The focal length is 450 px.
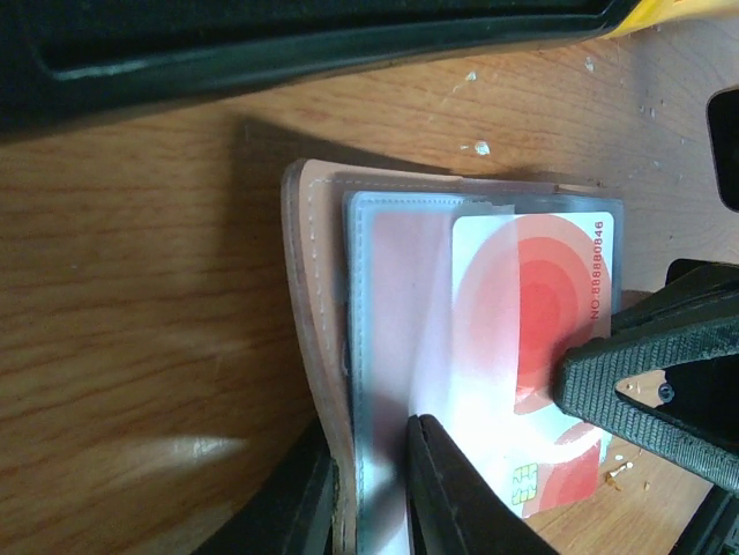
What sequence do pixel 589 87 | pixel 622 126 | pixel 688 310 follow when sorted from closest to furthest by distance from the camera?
pixel 688 310, pixel 589 87, pixel 622 126

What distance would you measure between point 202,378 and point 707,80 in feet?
0.962

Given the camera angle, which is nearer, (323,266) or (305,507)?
(305,507)

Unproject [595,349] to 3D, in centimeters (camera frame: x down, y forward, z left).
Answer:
(1.9, 12.1, -6.2)

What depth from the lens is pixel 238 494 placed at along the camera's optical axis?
8.5 cm

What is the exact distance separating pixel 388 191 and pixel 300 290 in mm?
25

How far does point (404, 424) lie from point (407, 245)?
0.038m

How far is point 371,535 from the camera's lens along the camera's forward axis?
9.3cm

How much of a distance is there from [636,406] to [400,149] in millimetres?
95

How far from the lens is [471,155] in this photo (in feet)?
0.389

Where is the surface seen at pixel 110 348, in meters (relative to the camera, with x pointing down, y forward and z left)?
(0.011, 0.068, 0.039)

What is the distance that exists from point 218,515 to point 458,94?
10.7 cm

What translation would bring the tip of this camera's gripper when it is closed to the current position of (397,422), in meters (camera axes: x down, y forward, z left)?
(-0.005, -0.002, -0.005)

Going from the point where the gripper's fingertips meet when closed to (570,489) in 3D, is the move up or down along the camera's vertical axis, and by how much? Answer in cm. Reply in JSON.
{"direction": "down", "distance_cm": 2.7}

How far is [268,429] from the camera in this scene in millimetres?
88

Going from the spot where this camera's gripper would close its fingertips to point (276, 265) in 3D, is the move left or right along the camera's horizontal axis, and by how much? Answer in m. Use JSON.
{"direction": "left", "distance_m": 0.018}

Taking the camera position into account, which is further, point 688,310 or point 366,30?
point 688,310

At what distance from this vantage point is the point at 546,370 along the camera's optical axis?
0.123 metres

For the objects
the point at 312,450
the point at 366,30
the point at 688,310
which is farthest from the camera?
the point at 688,310

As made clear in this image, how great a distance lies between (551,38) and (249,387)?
0.276ft

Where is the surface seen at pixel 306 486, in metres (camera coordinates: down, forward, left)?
(0.030, 0.065, 0.009)

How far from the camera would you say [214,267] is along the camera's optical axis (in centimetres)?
7.7

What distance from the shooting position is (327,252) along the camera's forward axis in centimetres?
8.4

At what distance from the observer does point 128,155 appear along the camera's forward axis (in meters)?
0.067

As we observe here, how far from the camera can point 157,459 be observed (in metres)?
0.075

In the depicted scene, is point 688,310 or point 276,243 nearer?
point 276,243

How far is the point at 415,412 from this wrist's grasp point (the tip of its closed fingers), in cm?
1.1
